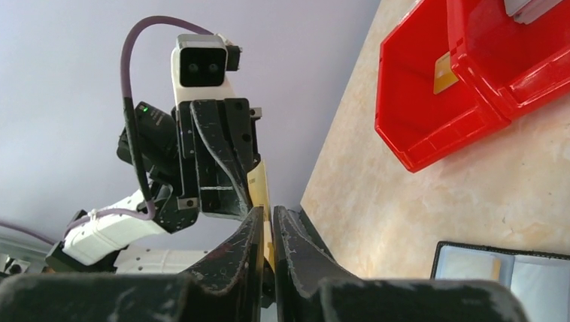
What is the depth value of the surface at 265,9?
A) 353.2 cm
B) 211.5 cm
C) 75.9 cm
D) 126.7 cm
C

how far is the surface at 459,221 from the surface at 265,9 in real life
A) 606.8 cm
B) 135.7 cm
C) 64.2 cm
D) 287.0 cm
C

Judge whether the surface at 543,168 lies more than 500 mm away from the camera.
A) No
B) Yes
A

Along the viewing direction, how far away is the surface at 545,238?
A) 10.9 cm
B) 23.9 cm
B

